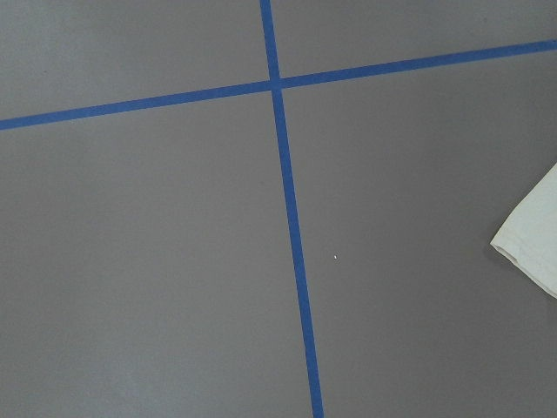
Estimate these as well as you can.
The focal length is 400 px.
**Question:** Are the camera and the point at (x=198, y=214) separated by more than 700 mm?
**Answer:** No.

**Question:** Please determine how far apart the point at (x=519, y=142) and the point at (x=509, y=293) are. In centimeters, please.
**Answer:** It comes to 14.1 cm.

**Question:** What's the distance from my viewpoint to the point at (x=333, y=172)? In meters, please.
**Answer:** The depth is 0.386 m.

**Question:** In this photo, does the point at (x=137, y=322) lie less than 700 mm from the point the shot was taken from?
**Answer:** Yes.

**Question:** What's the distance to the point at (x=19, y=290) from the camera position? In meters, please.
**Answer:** Approximately 0.404 m.

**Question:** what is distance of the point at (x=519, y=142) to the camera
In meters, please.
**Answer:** Approximately 0.377 m.

